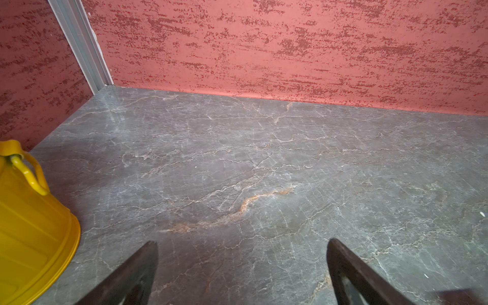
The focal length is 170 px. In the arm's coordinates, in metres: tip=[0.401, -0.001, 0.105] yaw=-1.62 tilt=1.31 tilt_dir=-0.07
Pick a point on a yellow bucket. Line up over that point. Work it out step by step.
Yellow bucket: at (39, 227)
Where the gripper would land: (231, 291)
Gap right in the picture ≈ -0.153 m
Gap up in the picture ≈ 0.024 m
Picture right, in the arm's axes = (cos(yaw), sin(yaw)) = (cos(-1.62), sin(-1.62)) = (-0.049, -0.999)
Picture up, in the arm's axes = (-sin(yaw), cos(yaw)) = (0.999, -0.049)
Move = gap right × picture right + gap up × picture up = -0.153 × (-0.049, -0.999) + 0.024 × (0.999, -0.049) = (0.031, 0.152) m
Goal = tip + move = (0.401, -0.001) + (0.031, 0.152) = (0.432, 0.151) m
Length of the move = √(0.031² + 0.152²) = 0.155 m
Lined up before the move (within 0.02 m)? 0.155 ≥ 0.02, so no
